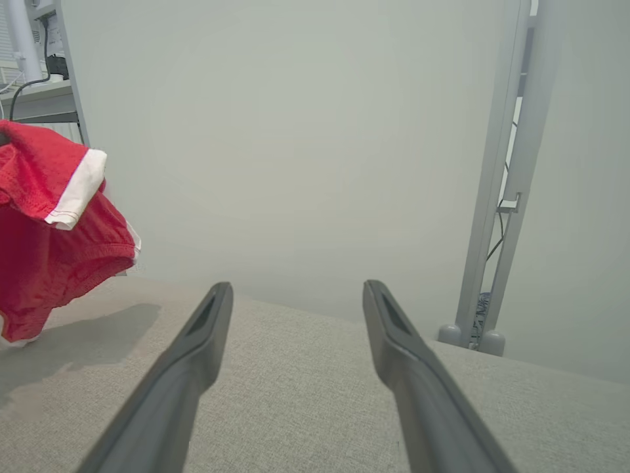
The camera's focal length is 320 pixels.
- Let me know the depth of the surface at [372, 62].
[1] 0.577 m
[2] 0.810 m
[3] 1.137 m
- [1] 0.577 m
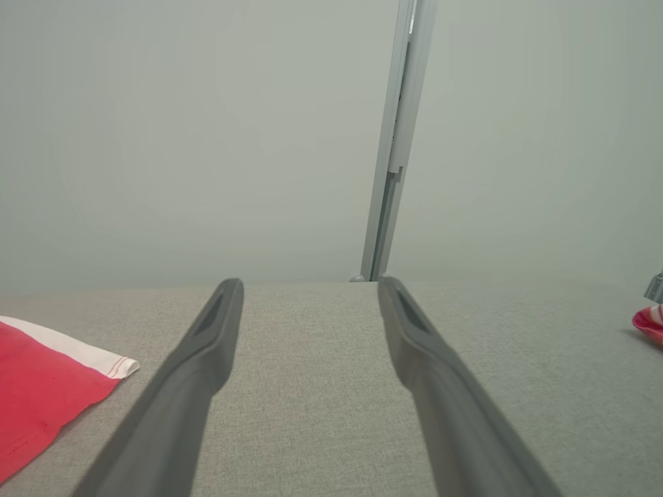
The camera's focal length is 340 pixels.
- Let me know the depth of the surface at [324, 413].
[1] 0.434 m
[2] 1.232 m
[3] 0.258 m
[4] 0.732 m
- [3] 0.258 m
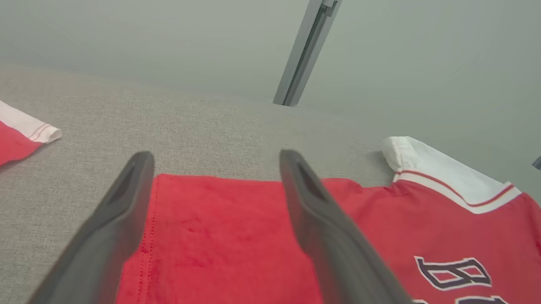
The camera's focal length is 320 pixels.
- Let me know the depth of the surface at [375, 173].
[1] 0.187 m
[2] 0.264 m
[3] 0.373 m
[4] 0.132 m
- [3] 0.373 m
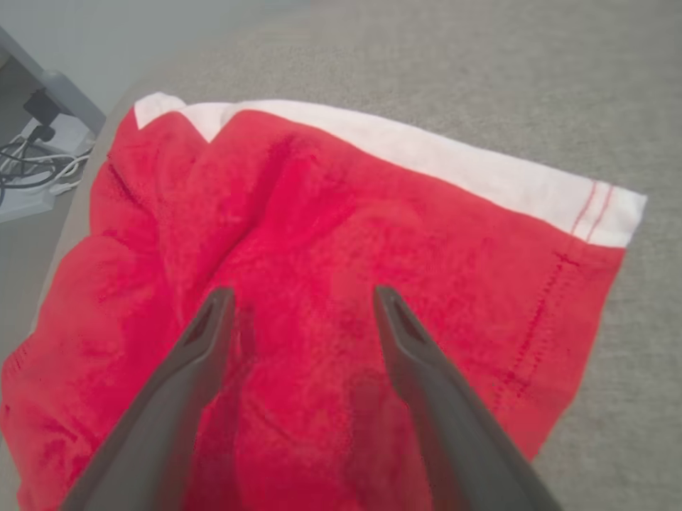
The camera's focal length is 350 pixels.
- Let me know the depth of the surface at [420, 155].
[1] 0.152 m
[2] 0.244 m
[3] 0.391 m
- [1] 0.152 m
